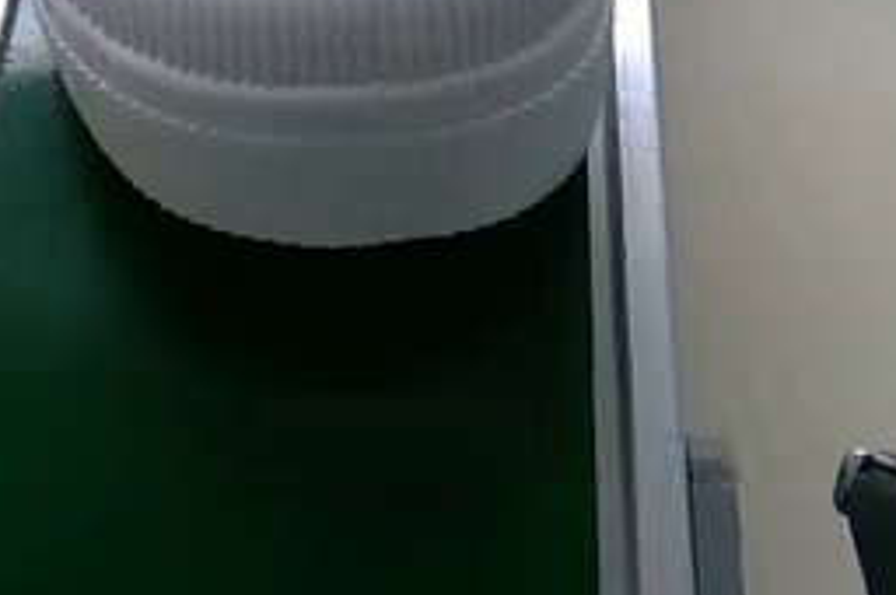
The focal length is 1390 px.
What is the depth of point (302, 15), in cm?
13.9
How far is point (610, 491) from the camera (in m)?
0.146
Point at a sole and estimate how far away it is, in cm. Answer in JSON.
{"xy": [379, 85], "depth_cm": 14.0}
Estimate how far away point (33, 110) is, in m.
0.179
